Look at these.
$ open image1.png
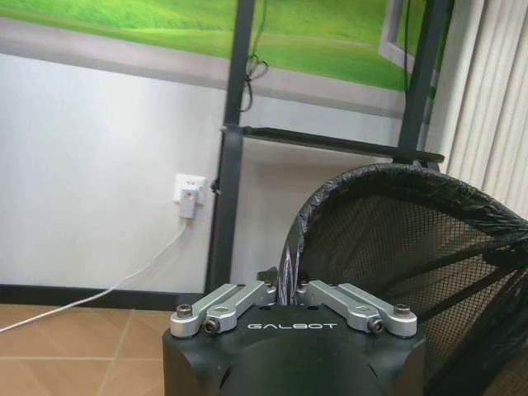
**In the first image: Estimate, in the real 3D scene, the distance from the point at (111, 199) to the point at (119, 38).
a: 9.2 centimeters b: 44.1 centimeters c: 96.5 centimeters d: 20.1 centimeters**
b

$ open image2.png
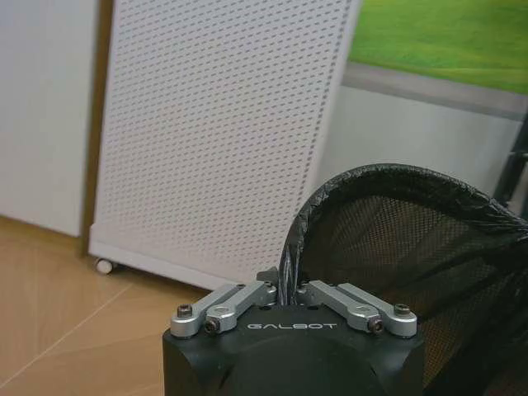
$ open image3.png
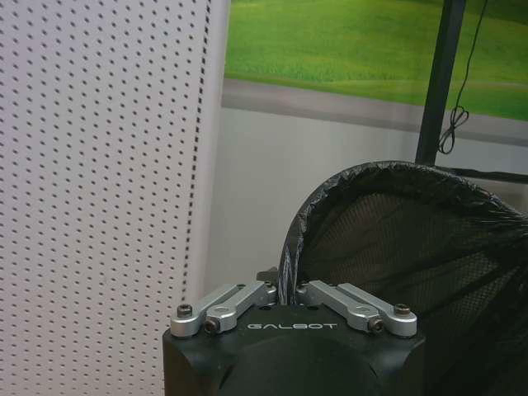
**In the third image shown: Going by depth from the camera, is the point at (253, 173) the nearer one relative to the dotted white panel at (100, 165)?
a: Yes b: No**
b

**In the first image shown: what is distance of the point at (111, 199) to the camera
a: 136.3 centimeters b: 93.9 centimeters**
b

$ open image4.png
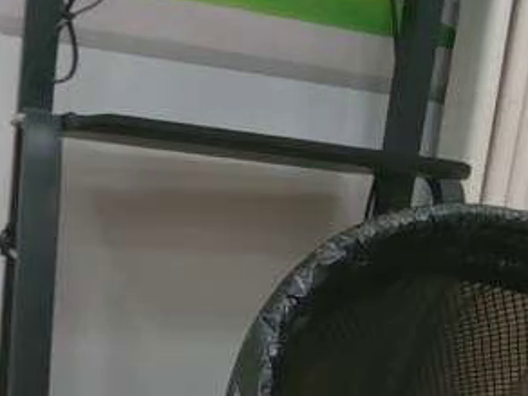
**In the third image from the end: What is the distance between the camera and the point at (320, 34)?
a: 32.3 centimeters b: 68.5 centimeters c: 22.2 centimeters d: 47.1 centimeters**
b

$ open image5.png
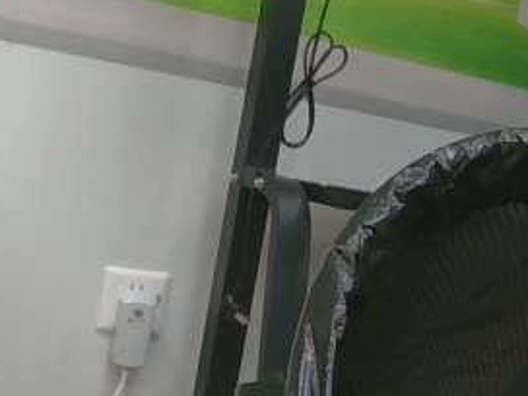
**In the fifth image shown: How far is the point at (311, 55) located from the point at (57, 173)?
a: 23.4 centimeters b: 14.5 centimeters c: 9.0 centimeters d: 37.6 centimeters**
d

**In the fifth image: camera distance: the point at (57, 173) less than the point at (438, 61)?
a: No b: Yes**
b

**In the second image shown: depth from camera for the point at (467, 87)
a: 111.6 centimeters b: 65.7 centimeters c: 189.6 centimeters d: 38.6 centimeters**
a

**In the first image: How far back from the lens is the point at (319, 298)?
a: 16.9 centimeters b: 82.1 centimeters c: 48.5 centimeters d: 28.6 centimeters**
a

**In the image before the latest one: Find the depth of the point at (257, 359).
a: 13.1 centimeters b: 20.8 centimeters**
b

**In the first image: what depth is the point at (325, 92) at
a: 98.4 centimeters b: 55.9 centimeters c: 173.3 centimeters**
a

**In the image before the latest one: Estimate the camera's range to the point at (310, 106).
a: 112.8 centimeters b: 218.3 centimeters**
a

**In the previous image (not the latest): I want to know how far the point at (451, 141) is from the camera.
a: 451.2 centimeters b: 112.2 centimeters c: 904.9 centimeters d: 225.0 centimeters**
b

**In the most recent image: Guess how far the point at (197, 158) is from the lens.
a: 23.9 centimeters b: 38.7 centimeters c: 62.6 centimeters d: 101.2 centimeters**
d

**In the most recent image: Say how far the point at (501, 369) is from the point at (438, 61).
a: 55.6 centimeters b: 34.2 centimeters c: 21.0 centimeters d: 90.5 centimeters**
d

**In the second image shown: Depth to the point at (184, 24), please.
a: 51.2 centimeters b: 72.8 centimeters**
b

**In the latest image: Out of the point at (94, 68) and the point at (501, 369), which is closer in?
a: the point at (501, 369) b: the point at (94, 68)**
a

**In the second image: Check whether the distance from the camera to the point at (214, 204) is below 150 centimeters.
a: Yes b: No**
a

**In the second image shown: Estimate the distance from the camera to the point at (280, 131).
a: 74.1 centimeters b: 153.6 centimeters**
a

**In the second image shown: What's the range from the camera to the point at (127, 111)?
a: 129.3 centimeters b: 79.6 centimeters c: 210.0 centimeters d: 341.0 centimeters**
b

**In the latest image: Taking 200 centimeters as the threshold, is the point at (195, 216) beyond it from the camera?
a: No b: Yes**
a

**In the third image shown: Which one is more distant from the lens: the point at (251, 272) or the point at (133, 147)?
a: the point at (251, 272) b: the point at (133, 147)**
a

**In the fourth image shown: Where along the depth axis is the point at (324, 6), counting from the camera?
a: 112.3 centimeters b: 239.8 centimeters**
a

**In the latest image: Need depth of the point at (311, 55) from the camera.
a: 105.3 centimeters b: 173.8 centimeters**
a

